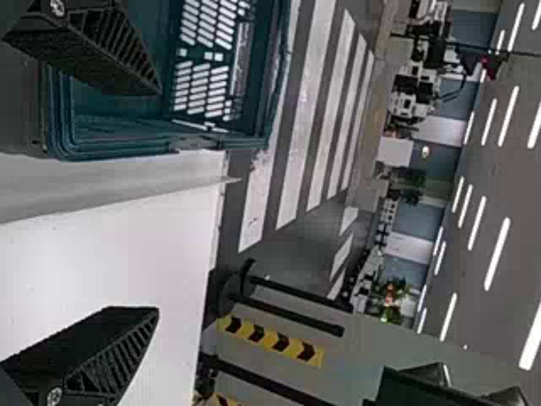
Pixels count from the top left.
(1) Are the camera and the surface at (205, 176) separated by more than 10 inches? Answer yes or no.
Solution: Yes
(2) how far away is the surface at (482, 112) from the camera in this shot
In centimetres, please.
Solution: The surface at (482, 112) sits about 1068.3 centimetres away.
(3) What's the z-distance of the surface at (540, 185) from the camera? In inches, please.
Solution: The surface at (540, 185) sits about 181.4 inches away.
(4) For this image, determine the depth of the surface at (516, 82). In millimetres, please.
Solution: Roughly 7347 millimetres from the viewpoint.
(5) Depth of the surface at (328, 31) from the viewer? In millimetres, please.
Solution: Roughly 3451 millimetres from the viewpoint.
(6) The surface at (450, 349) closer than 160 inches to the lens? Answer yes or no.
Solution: Yes
